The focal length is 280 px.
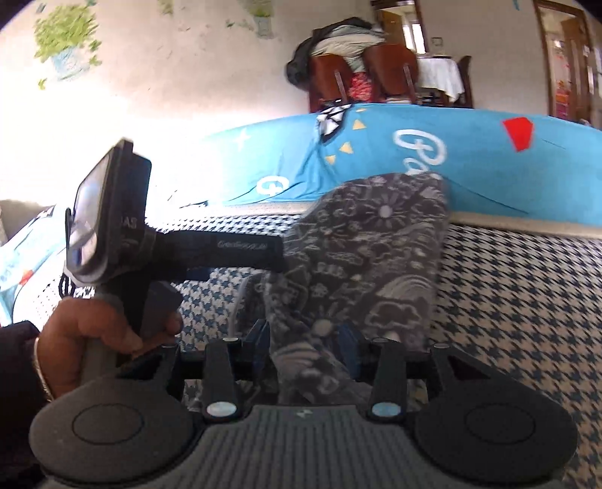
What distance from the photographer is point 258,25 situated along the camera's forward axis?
1.289 metres

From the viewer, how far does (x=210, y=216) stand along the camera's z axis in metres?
0.595

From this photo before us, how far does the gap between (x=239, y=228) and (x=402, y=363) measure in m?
0.472

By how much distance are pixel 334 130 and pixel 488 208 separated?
11.44 inches

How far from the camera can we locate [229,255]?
18.2cm

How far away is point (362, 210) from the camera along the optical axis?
1.099 feet

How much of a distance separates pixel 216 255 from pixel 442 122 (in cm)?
39.9

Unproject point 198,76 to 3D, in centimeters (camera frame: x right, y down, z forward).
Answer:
(-54.2, -96.0, 114.8)

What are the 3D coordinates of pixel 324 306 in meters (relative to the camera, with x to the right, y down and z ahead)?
(0.020, 0.041, 0.251)

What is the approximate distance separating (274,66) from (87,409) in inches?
76.55

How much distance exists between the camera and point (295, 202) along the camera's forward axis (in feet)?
1.712

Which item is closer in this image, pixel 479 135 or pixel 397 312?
pixel 397 312

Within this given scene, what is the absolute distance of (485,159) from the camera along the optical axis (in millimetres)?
348

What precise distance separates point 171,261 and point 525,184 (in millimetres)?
475

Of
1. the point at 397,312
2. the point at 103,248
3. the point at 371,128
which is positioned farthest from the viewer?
the point at 371,128

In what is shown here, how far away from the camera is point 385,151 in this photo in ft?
1.381

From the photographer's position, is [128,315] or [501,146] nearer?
[128,315]

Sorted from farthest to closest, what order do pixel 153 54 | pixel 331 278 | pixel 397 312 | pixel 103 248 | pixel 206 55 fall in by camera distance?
pixel 206 55 > pixel 153 54 > pixel 331 278 > pixel 397 312 > pixel 103 248

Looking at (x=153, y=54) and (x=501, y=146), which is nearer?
(x=501, y=146)

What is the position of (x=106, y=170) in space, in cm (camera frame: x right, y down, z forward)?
(-11.9, -5.5, 13.2)

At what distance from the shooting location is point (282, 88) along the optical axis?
5.257ft

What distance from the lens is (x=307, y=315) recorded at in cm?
24.7

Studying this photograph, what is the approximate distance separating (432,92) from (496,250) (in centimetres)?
171.1
